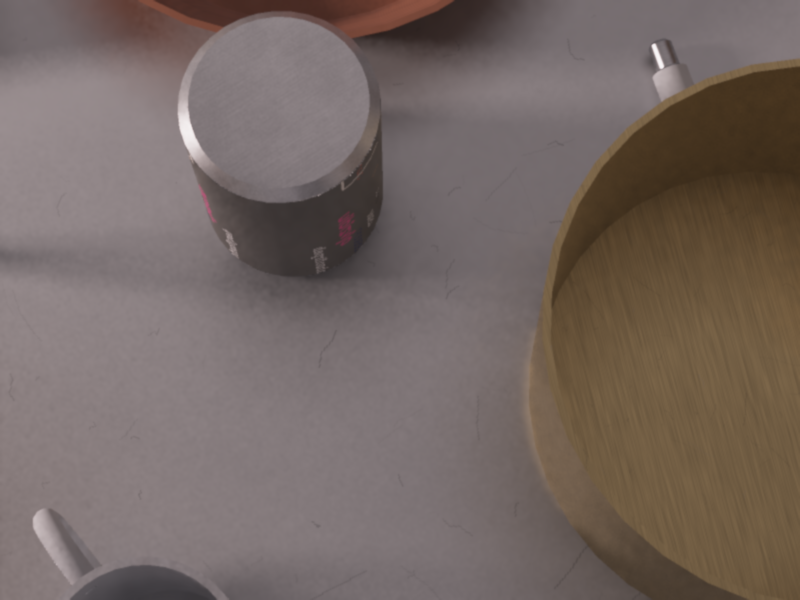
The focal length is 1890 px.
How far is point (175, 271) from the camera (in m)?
0.782
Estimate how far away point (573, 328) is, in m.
0.772
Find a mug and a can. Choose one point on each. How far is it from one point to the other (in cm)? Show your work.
Mug: at (117, 574), depth: about 67.3 cm
Can: at (285, 141), depth: about 68.0 cm
Difference in the image plane: about 16.6 cm
Depth difference = 68.0 - 67.3 = 0.7 cm
Distance = sqrt(difference in the image plane^2 + depth difference^2) = sqrt(16.6^2 + 0.7^2) = 16.6 cm
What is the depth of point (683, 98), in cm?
67.9
